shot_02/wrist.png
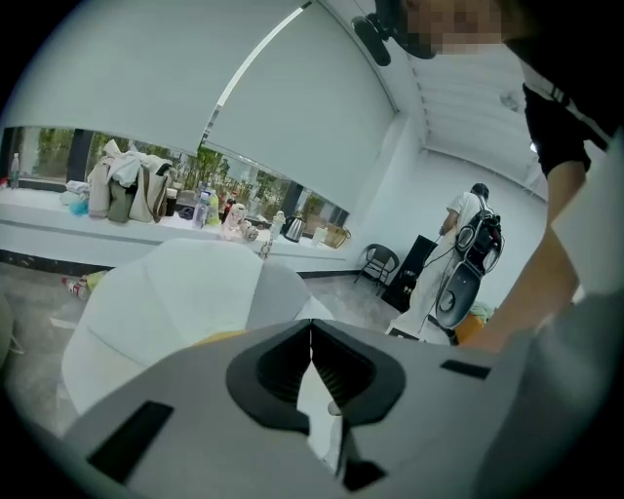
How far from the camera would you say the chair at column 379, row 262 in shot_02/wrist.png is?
Approximately 7 feet.

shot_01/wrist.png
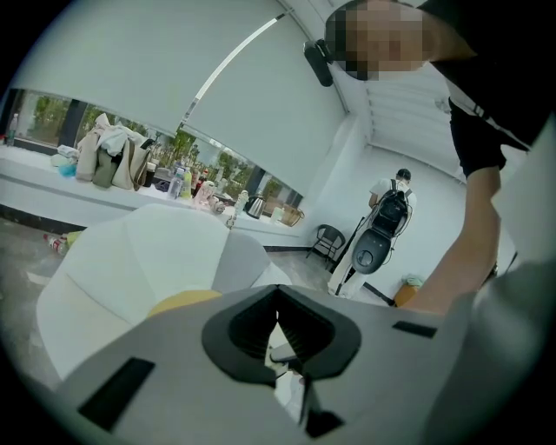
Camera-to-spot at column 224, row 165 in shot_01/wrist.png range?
Approximately 4 feet.

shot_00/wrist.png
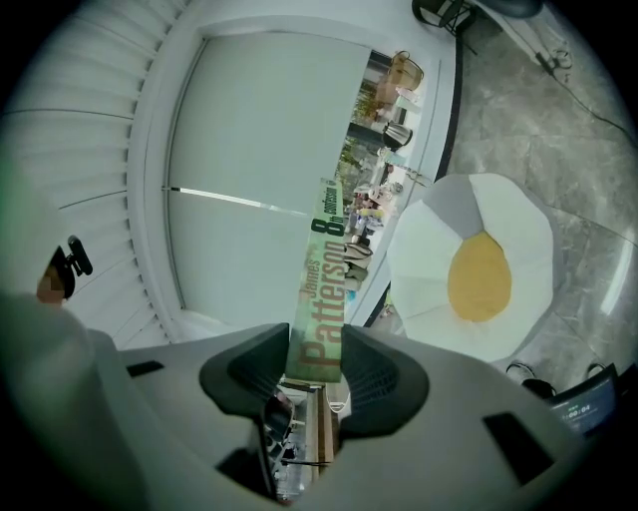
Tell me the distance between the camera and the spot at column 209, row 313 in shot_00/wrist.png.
Approximately 6 feet.

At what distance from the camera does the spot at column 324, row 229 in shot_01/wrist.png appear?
Approximately 8 feet.

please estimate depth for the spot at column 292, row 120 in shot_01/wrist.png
Approximately 4 feet.

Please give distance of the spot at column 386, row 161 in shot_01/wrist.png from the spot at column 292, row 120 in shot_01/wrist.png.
Approximately 7 feet.

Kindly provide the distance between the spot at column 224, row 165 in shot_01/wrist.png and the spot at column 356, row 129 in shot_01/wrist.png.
Approximately 7 feet.

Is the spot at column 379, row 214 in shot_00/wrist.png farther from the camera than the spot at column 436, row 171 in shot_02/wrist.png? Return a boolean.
False

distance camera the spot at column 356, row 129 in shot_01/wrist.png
Approximately 6 feet.

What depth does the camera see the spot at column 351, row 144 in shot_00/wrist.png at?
Approximately 4 feet.

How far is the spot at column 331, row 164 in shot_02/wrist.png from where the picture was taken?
Approximately 4 feet.

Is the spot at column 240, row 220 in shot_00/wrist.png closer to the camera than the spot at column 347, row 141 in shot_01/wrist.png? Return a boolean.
True

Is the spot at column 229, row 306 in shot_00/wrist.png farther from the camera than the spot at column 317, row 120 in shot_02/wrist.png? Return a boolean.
True

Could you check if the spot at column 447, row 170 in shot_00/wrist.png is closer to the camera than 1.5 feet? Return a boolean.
False

